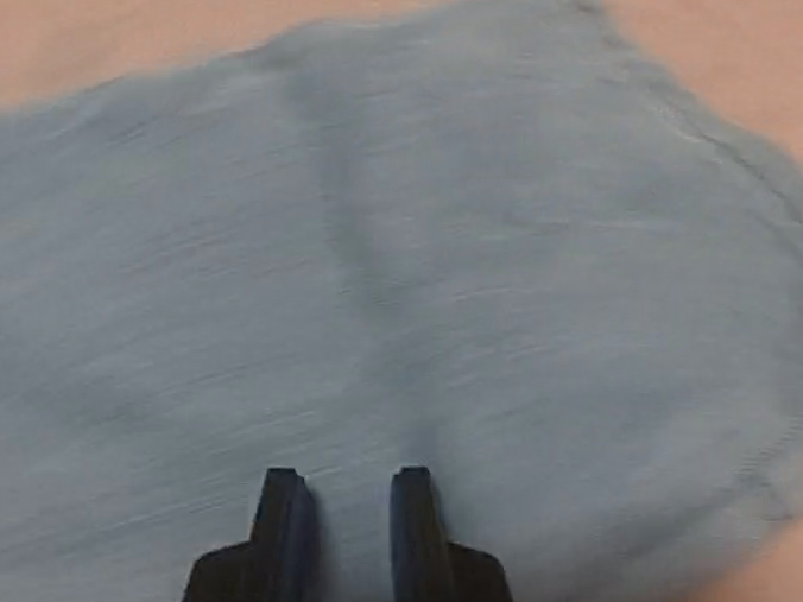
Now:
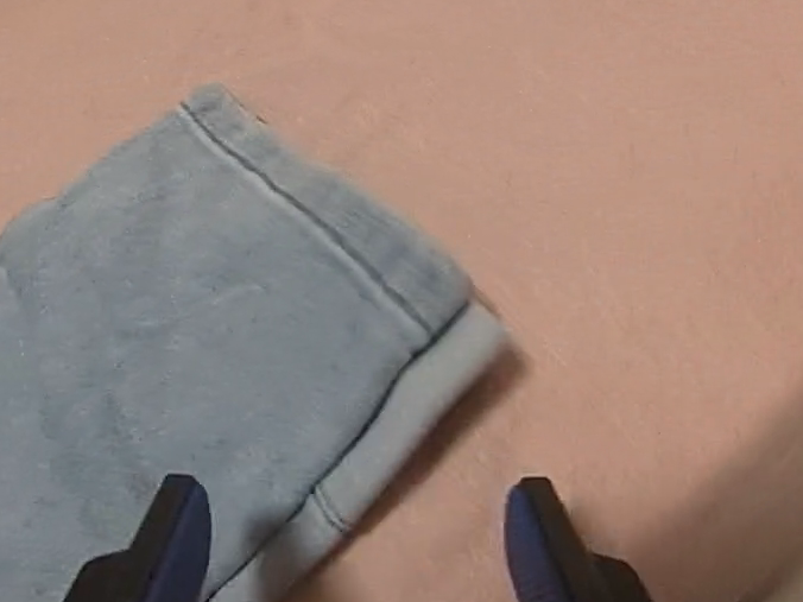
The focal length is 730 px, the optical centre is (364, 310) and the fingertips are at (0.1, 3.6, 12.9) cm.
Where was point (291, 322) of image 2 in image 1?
[734, 284]
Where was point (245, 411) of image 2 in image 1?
[678, 366]
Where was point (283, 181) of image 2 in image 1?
[705, 125]
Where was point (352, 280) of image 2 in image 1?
out of view
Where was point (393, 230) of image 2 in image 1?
out of view
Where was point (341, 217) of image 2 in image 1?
[795, 194]
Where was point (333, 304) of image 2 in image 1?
[785, 282]
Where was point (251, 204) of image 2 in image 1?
[660, 133]
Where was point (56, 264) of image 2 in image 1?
[399, 97]
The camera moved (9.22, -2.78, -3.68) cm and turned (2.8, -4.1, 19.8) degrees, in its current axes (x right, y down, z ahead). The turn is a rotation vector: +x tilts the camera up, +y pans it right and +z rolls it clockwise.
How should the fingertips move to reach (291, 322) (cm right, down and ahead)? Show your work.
Same point in image 1: (734, 284)
Lens distortion: noticeable, but triangulation still works here
Corrected for the turn = (734, 284) rotated by (-2.8, 4.1, -19.8) degrees = (773, 182)
Parallax in x = 773 - 291 = 482 px
Pixels from centre = 773 - 364 = 409 px
Depth = (focal length * move right - pixels from centre * move ahead) / parallax = (730 * 9.22 - 409 * (-3.68)) / 482 = (6730.6 - (-1505.12)) / 482 = 8235.72 / 482 = 17.1 cm
Right of the camera = (x - centre x) * depth / focal length = (291 - 364) * 17.1 / 730 = -1.7 cm
Down from the camera = (y - centre y) * depth / focal length = (322 - 310) * 17.1 / 730 = 0.3 cm
From the fingertips = (right, down, depth) - fingertips = (-1.7, 0.3, 17.1) - (0.1, 3.6, 12.9) = (-1.8, -3.3, 4.2) cm
Would closing now pinch that exact spot? no
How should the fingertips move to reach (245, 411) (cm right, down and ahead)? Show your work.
Same point in image 1: (678, 366)
Lens distortion: noticeable, but triangulation still works here
Corrected for the turn = (678, 366) rotated by (-2.8, 4.1, -19.8) degrees = (748, 281)
Parallax in x = 748 - 245 = 503 px
Pixels from centre = 748 - 364 = 384 px
Depth = (focal length * move right - pixels from centre * move ahead) / parallax = (730 * 9.22 - 384 * (-3.68)) / 503 = (6730.6 - (-1413.12)) / 503 = 8143.72 / 503 = 16.2 cm
Right of the camera = (x - centre x) * depth / focal length = (245 - 364) * 16.2 / 730 = -2.6 cm
Down from the camera = (y - centre y) * depth / focal length = (411 - 310) * 16.2 / 730 = 2.2 cm
From the fingertips = (right, down, depth) - fingertips = (-2.6, 2.2, 16.2) - (0.1, 3.6, 12.9) = (-2.7, -1.4, 3.3) cm
Would closing now pinch that exact spot? no
